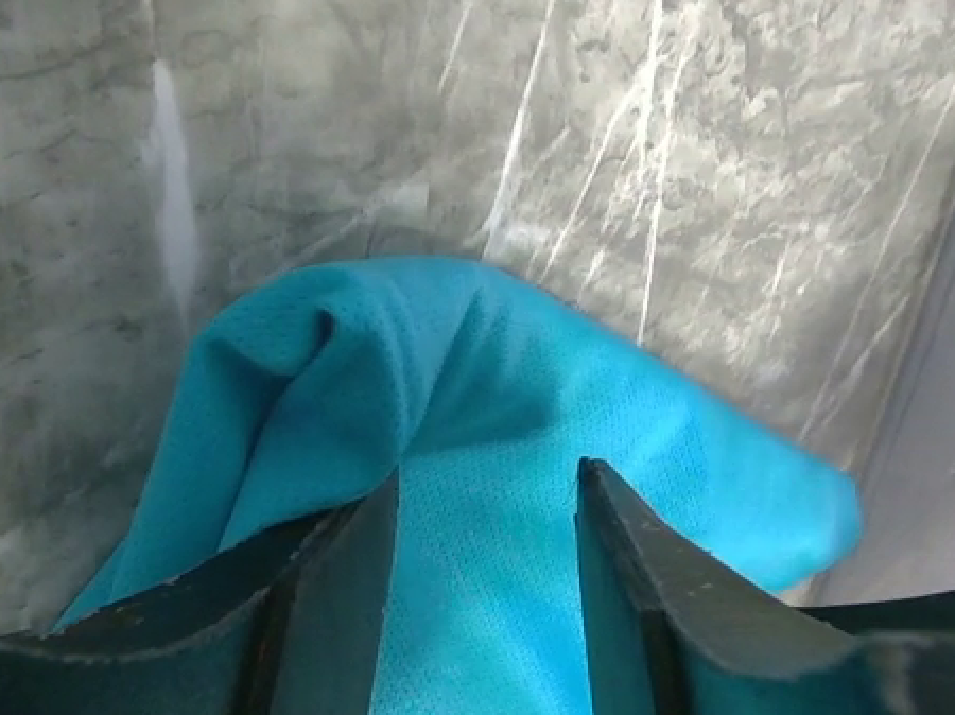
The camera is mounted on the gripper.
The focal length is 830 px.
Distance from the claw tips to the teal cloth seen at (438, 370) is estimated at 22 mm.
